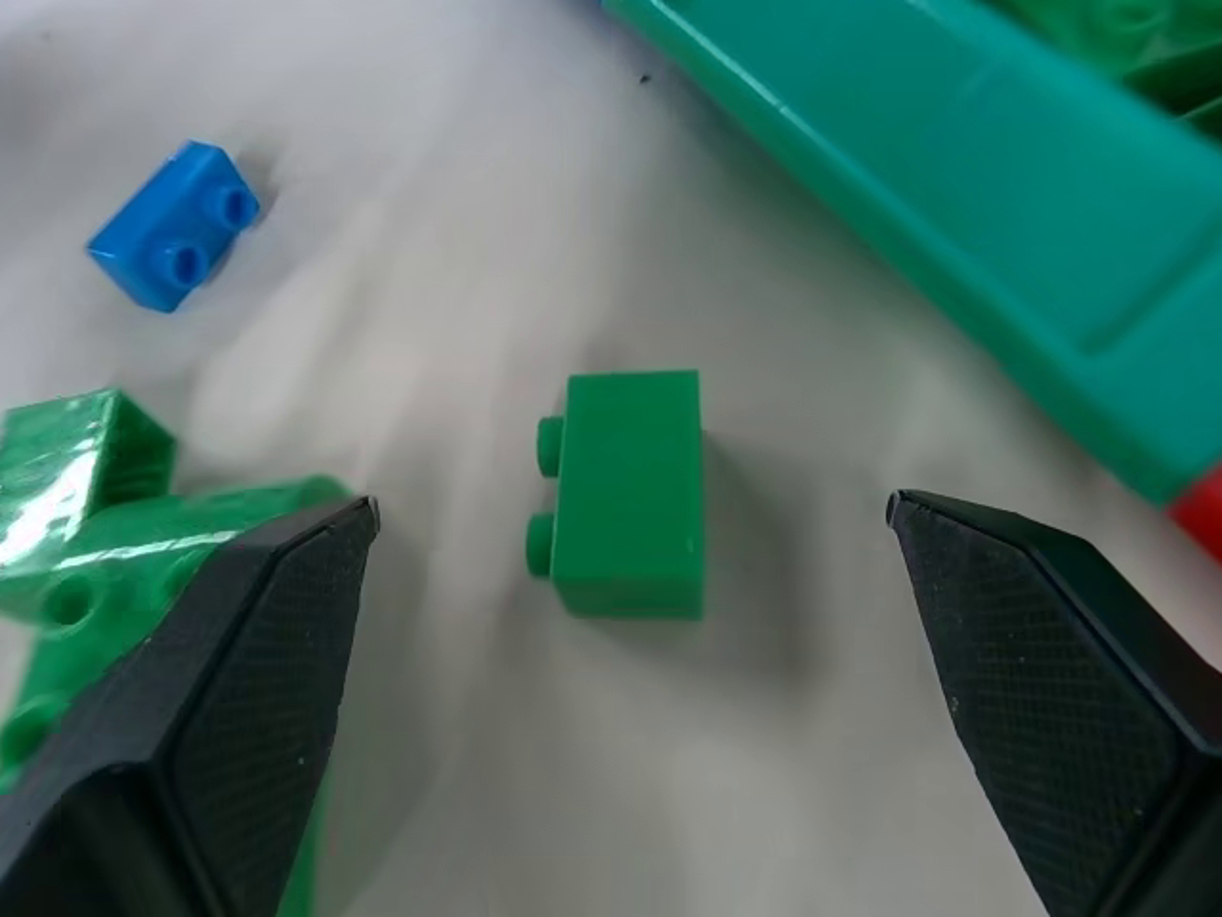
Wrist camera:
Question: On the screen, to get to the studded blue block at column 163, row 243, which vertical direction does the large green block at column 621, row 543 need to take?
Answer: Up.

Question: Which way across the photo must the studded blue block at column 163, row 243 be dragged so that it reaches the large green block at column 621, row 543? Answer right or left.
Answer: Right.

Question: Is the large green block at column 621, row 543 narrow enough to fit between the fingers when they open to 0.77 cm? (yes/no)
Answer: No.

Question: Seen from the camera, does the studded blue block at column 163, row 243 appear closer or farther than the large green block at column 621, row 543?
Answer: Farther.

